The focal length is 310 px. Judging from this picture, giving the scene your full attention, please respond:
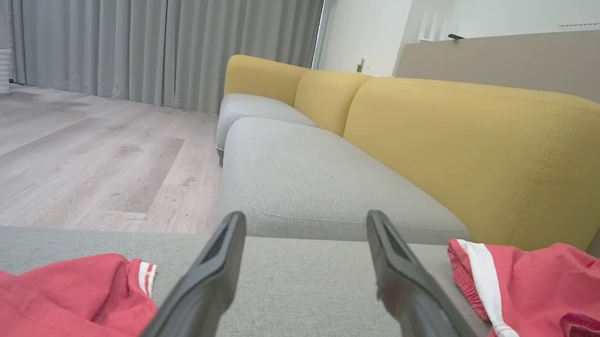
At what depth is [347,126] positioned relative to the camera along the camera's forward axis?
165.9 cm

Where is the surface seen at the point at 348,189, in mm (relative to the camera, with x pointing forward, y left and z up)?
(708, -111, -49)

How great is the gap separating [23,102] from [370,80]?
8.446ft

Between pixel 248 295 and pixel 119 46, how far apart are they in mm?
3578

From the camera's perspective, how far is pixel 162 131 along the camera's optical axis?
2310 mm

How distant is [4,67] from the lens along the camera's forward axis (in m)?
2.376

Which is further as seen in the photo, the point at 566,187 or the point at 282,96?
the point at 282,96

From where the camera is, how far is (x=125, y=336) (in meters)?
0.187

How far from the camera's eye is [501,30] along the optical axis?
1482mm

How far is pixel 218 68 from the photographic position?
3.409 meters

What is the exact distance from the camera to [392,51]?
1.910 m

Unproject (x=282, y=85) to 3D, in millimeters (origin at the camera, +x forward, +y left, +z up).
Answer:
(2752, 148, 717)

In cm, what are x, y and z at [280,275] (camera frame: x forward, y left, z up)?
(31.9, 2.1, -11.4)

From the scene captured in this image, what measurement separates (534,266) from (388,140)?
0.946m

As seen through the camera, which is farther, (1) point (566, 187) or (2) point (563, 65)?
(2) point (563, 65)

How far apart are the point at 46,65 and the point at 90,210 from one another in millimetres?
2819

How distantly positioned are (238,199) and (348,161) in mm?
415

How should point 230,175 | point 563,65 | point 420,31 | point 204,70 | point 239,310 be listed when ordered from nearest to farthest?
point 239,310 < point 230,175 < point 563,65 < point 420,31 < point 204,70

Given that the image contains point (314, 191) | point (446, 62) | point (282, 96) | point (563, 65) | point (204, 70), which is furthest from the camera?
point (204, 70)

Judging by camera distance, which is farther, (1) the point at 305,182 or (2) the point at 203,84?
(2) the point at 203,84

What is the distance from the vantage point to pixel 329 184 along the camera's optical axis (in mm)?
714

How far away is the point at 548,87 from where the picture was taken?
0.963 meters

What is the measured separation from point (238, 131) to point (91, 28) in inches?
108.83
